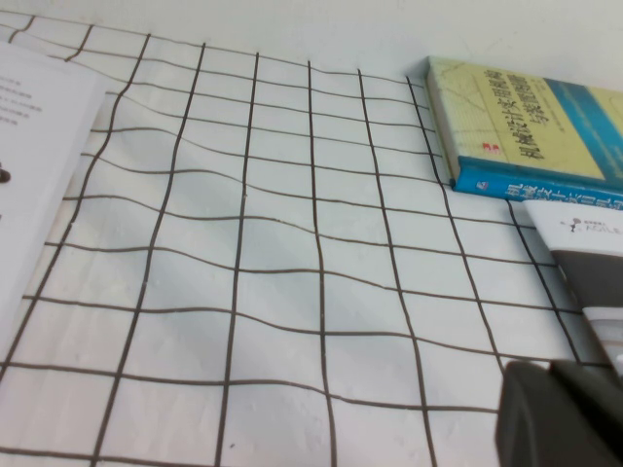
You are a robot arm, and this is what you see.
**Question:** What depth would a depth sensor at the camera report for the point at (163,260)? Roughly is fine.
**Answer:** 13 inches

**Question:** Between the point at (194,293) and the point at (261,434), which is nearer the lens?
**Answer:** The point at (261,434)

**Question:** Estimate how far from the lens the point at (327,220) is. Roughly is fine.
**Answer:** 15 inches

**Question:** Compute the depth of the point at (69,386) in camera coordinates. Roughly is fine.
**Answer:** 10 inches

